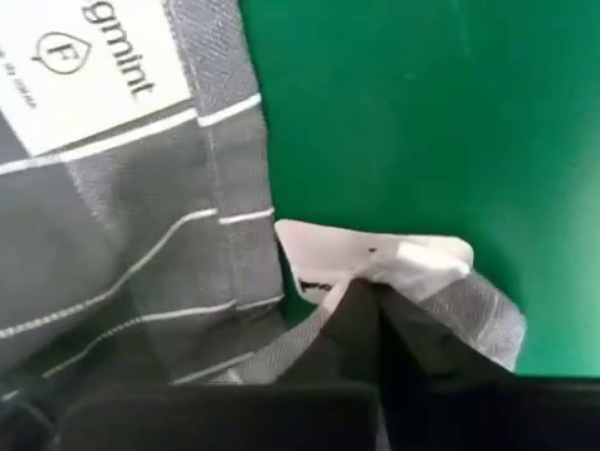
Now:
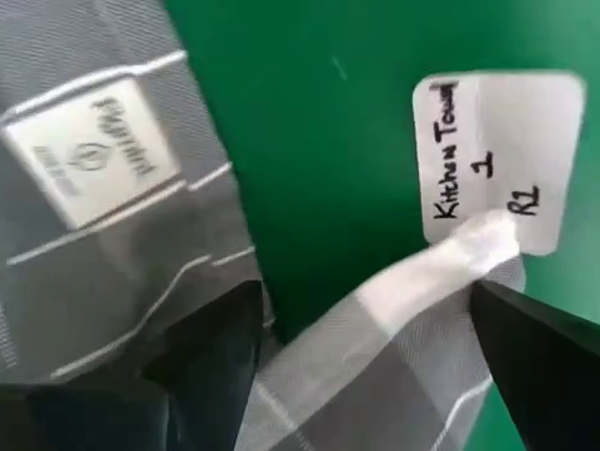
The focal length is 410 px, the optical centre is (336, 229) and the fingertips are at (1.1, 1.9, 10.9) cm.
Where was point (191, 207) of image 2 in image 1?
[200, 146]
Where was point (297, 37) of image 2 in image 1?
out of view
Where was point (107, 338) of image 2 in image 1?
[68, 299]
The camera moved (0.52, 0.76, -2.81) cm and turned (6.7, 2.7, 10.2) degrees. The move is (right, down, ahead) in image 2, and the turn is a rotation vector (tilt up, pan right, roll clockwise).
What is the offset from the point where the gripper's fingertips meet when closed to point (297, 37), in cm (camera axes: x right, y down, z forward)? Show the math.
In image 1: out of view, so can't triangulate
Depth ≈ 9.3 cm
Right of the camera = (x − centre x) × depth / focal length = (297 − 336) × 9.3 / 410 = -0.9 cm
Down from the camera = (y − centre y) × depth / focal length = (37 − 229) × 9.3 / 410 = -4.4 cm
From the fingertips = (right, down, depth) − fingertips = (-0.9, -4.4, 9.3) − (1.1, 1.9, 10.9) = (-2.0, -6.3, -1.6) cm
Between the fingers? no
